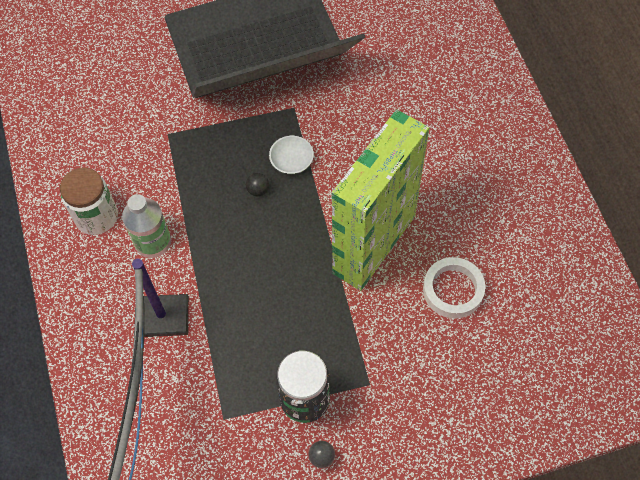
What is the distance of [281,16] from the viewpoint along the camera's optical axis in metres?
1.84

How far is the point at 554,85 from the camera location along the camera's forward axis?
2.59 meters

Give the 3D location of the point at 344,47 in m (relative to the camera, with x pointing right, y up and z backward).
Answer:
(0.045, 0.356, -1.689)

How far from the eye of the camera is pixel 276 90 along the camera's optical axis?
5.833ft

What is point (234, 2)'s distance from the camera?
6.107 feet

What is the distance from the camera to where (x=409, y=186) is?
1.48m

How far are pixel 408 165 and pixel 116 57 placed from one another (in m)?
0.73

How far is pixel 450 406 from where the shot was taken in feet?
4.90

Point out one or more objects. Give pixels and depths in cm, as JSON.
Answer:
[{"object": "laptop", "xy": [251, 40], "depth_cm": 181.7}, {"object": "jar", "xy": [303, 386], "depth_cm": 137.4}]

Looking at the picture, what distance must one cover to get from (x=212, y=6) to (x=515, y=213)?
744 mm

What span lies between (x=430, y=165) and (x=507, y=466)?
0.56m

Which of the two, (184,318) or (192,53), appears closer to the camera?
(184,318)

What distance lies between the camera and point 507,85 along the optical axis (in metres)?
1.77

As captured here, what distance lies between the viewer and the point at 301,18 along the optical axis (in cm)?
183.9

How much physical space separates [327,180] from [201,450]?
53.9 cm

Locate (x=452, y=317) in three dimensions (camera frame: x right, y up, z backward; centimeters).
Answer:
(22.7, -13.3, -155.9)

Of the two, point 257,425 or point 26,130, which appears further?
point 26,130

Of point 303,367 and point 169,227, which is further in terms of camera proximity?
point 169,227
